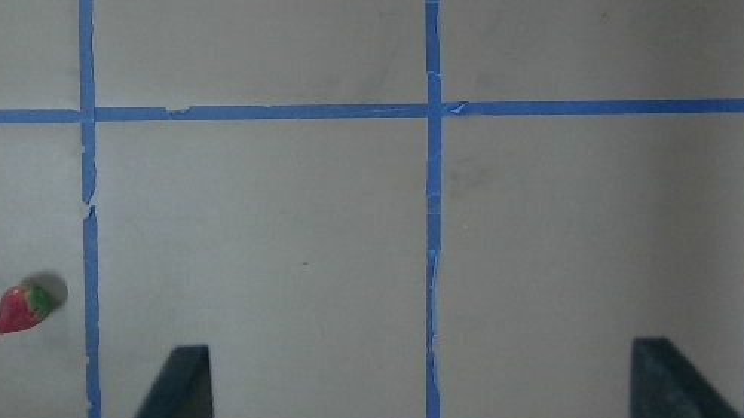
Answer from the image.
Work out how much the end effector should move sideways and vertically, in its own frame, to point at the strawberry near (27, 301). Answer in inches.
left 9.6 in, down 4.1 in
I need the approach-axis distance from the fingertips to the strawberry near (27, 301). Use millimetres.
296 mm
